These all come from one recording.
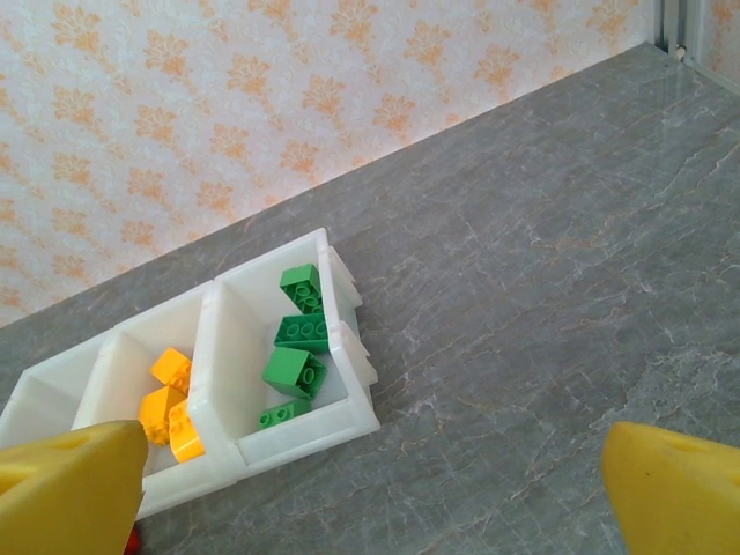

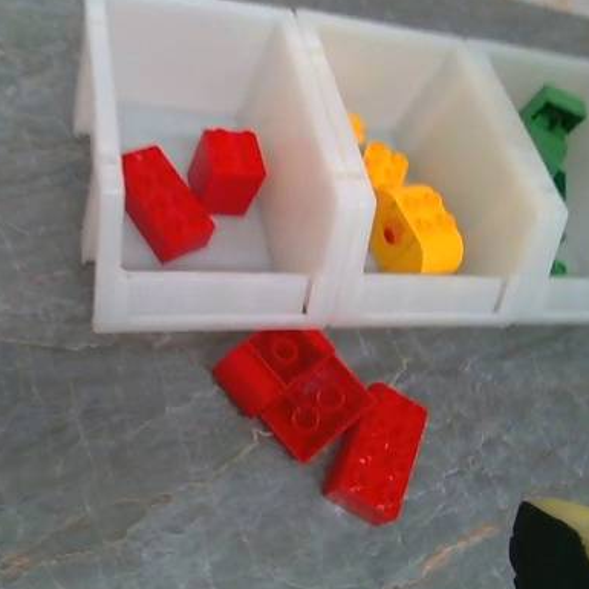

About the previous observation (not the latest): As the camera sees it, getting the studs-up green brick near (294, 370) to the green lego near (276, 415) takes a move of 0.012 m left, 0.032 m down and 0.017 m back.
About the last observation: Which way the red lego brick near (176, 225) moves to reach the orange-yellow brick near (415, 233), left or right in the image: right.
